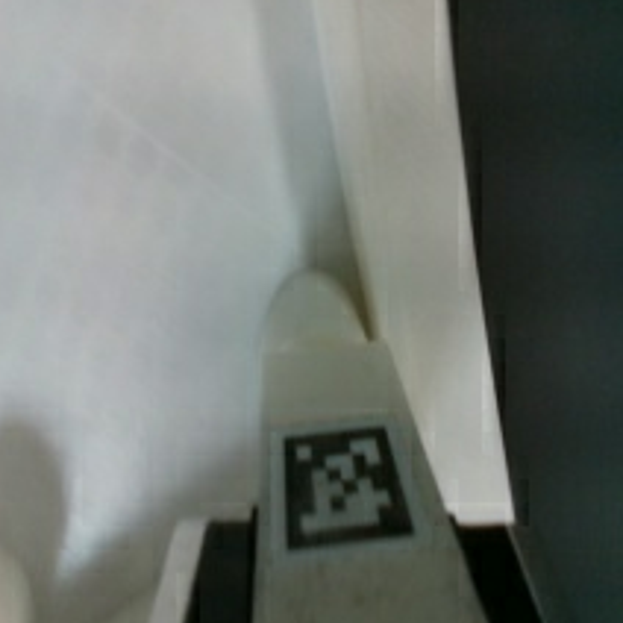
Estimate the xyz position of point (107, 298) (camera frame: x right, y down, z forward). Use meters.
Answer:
(-0.059, -0.002, 0.136)

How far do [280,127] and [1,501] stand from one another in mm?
106

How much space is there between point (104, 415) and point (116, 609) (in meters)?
0.039

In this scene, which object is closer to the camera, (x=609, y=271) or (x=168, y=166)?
(x=168, y=166)

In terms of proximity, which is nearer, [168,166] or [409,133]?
[409,133]

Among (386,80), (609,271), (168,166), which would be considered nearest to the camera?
(386,80)

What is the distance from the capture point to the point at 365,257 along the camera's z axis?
117 millimetres

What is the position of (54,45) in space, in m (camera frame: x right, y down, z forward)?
(-0.067, -0.039, 0.123)

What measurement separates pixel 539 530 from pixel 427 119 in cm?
10.9

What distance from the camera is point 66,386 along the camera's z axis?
140 mm

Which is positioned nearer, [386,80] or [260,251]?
[386,80]

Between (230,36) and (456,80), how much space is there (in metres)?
0.066

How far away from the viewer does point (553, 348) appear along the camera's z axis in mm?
157

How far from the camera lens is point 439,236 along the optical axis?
4.60 inches

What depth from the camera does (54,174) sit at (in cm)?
12.9

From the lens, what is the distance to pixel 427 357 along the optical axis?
0.123m

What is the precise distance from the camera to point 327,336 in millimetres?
124

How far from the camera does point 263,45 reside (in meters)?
0.128

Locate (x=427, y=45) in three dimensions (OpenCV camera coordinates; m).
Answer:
(0.027, -0.035, 0.108)

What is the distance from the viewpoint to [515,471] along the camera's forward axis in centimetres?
16.5

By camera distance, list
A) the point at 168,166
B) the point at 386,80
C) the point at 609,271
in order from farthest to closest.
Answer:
the point at 609,271 > the point at 168,166 > the point at 386,80

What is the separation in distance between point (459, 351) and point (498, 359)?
0.040 meters

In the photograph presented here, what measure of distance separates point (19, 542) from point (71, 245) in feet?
0.190
